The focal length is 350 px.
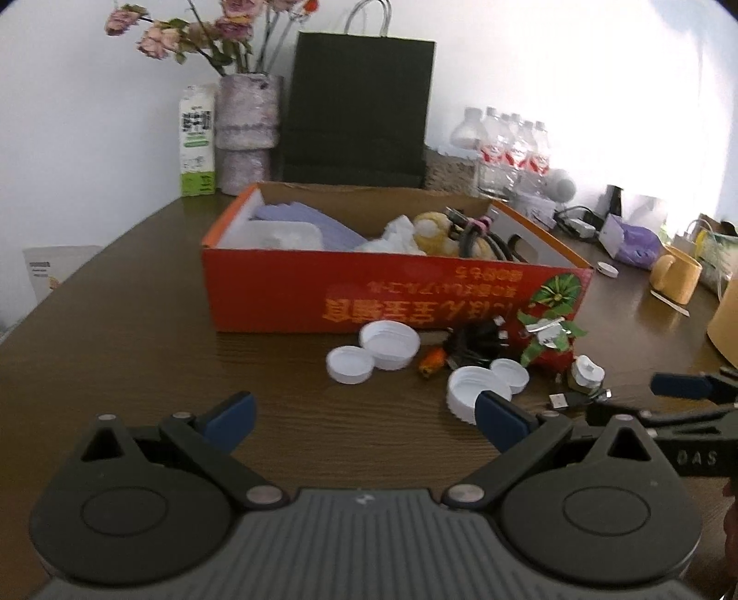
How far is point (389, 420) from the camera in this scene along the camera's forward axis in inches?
7.94

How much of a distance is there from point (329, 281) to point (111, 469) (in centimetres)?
19.3

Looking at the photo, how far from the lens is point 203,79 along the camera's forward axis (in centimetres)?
56.7

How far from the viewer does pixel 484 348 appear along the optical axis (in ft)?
0.849

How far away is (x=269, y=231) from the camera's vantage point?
23.9 centimetres

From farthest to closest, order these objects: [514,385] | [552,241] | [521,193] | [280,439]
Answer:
[521,193], [552,241], [514,385], [280,439]

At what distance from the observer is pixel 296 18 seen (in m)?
0.373

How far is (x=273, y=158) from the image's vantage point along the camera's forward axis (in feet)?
2.015

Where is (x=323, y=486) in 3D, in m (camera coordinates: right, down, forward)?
(-0.022, 0.090, 0.158)

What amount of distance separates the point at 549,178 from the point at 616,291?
0.373 metres

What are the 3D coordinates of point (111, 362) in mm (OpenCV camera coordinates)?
(-195, 41, 210)

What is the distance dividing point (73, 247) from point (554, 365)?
116.6 cm

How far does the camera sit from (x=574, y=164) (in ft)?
2.239

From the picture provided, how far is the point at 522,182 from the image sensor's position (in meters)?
0.660

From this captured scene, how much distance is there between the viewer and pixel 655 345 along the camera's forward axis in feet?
0.976

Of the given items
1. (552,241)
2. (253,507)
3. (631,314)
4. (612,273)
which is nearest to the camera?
(253,507)

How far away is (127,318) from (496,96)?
775 millimetres

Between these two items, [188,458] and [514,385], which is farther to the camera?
[514,385]

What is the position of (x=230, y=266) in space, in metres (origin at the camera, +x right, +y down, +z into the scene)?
(-0.092, -0.029, 0.220)

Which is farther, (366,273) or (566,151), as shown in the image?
(566,151)

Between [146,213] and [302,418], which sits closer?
[302,418]

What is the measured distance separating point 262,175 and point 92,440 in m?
0.634

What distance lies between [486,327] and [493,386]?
59 mm
